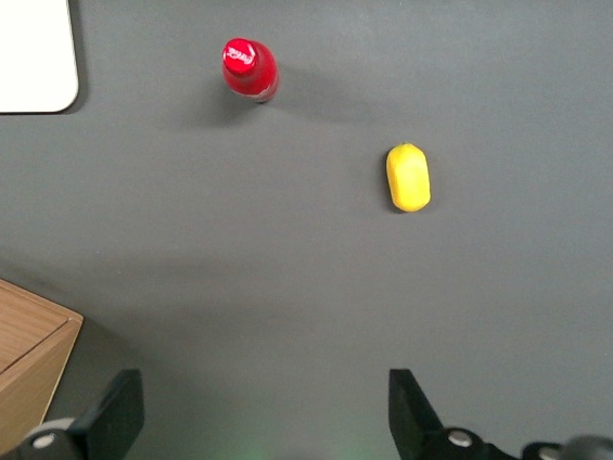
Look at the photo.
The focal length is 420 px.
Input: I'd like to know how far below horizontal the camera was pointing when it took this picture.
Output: 76 degrees
